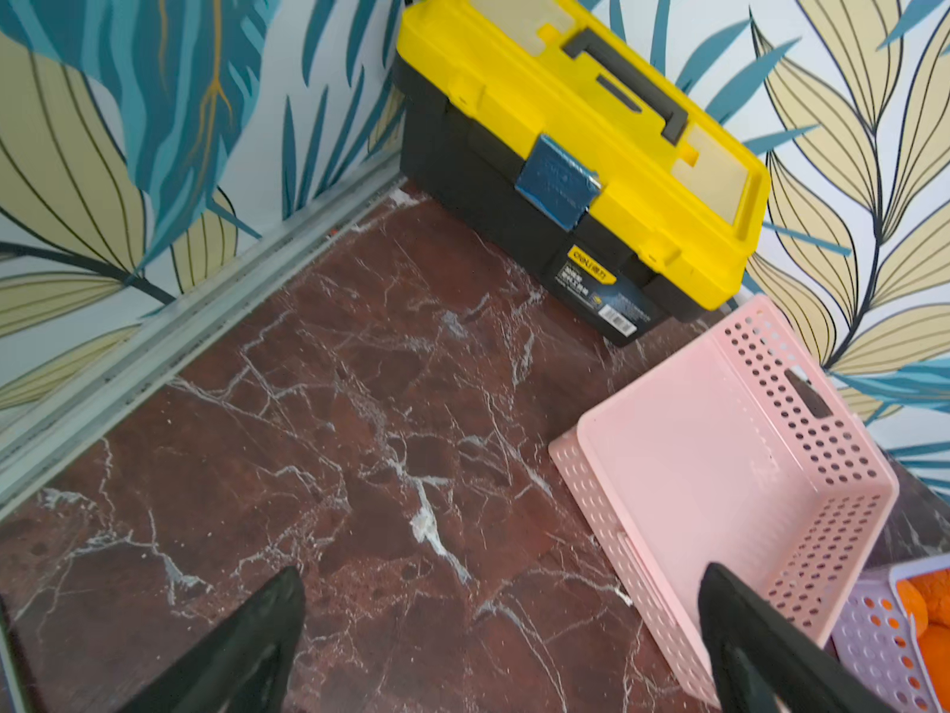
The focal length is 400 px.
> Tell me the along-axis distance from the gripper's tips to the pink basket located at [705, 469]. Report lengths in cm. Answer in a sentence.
Along the tool axis, the pink basket located at [705, 469] sits beyond the tool tip by 29.2 cm.
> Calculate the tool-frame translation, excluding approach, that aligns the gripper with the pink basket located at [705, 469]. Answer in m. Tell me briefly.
Go 0.236 m to the right and 0.228 m down.
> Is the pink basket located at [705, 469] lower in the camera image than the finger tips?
No.
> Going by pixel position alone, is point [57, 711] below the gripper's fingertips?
Yes.
